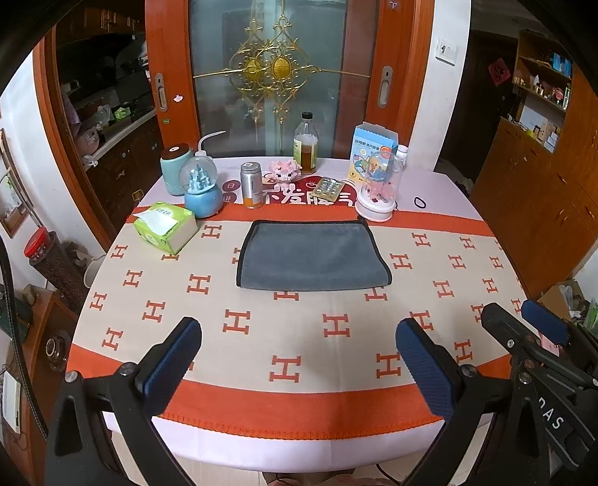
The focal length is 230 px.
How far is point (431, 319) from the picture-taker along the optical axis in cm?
39.1

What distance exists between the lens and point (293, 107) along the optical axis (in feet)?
2.366

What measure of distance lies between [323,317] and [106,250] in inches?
59.02

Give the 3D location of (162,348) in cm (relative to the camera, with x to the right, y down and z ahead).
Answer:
(-5.7, 4.3, 7.8)

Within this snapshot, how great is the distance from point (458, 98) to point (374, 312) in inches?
131.63

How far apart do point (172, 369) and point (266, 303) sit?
33.7cm

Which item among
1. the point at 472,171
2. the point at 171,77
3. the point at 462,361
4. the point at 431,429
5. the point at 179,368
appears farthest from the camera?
the point at 472,171

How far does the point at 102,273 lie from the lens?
0.421 metres

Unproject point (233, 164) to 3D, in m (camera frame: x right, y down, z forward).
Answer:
(-0.230, -0.278, 0.767)

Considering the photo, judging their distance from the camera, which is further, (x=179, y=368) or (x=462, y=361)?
(x=462, y=361)

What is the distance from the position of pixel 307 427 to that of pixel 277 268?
0.948 ft

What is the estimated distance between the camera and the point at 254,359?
33.5 cm

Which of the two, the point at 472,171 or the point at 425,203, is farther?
the point at 472,171

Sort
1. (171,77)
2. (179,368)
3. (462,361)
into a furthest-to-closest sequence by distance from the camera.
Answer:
1. (171,77)
2. (462,361)
3. (179,368)

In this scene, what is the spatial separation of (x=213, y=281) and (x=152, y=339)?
17.0cm

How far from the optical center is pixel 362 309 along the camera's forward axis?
40.7 centimetres

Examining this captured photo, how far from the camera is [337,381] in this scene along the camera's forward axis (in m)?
0.316

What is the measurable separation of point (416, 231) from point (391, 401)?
428 millimetres

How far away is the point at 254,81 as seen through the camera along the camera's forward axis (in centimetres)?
64.1

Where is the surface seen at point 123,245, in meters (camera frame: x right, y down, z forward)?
(-0.460, 0.000, 0.486)

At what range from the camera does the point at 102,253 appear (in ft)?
3.769

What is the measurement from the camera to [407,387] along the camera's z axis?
303mm

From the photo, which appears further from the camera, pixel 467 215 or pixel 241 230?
pixel 467 215
